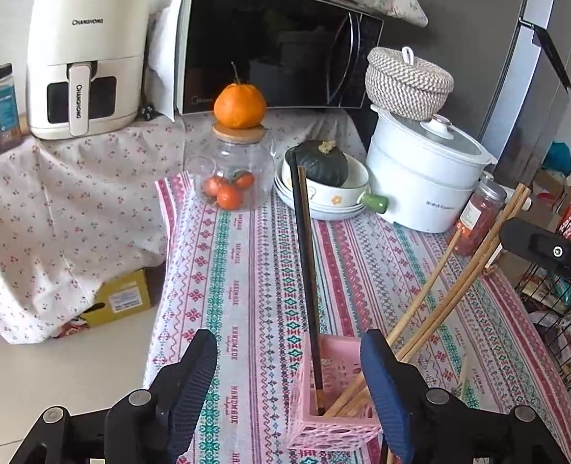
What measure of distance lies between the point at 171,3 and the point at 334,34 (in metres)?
0.33

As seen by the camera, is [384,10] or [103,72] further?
[384,10]

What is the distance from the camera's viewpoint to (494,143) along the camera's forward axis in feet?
2.04

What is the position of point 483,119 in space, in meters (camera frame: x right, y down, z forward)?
(0.483, -0.289, 0.627)

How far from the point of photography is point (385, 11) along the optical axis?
541 mm

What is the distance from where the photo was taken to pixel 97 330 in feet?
1.99

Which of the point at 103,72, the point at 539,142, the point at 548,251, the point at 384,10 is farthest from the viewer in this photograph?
the point at 539,142

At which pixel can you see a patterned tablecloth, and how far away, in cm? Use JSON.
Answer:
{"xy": [249, 269], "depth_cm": 41.4}

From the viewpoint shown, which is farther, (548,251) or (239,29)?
(239,29)

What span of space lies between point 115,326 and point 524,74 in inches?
43.98

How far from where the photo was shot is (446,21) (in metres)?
0.61

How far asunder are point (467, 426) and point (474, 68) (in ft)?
2.72

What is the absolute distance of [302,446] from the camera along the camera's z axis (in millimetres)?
234

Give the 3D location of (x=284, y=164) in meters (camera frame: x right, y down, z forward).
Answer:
(-0.001, -0.112, 0.516)

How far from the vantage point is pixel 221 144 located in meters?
0.47

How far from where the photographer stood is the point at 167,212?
0.59 meters

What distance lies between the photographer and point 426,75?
17.52 inches

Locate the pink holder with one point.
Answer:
(336,417)

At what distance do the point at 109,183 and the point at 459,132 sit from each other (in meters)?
0.71
